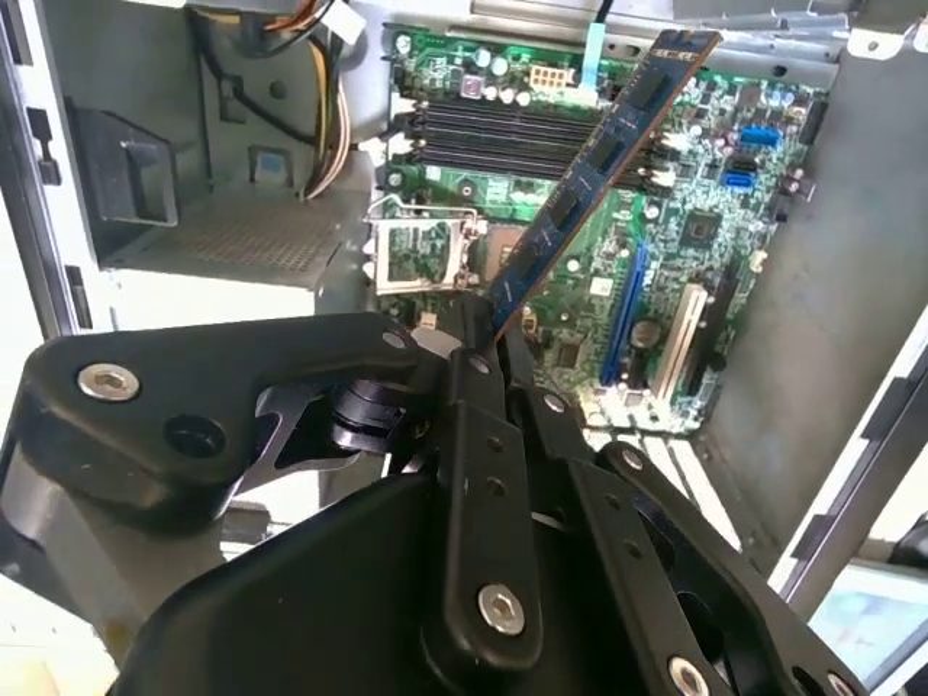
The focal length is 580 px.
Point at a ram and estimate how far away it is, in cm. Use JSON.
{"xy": [595, 167], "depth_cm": 13.8}
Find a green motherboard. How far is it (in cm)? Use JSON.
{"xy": [696, 219], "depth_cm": 34.9}
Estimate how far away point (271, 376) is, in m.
0.088
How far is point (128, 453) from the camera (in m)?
0.063
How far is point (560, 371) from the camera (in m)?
0.403
